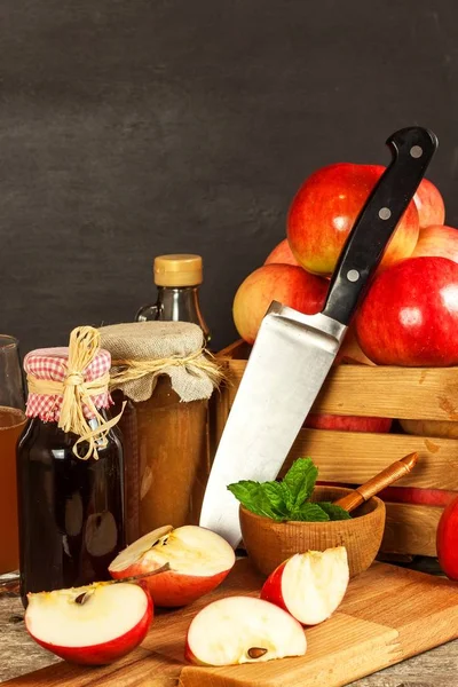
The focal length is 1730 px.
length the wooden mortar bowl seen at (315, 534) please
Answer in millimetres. 84
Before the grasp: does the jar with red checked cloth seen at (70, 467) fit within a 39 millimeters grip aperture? No.
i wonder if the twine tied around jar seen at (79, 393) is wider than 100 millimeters No.
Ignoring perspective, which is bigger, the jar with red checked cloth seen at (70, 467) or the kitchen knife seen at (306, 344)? kitchen knife
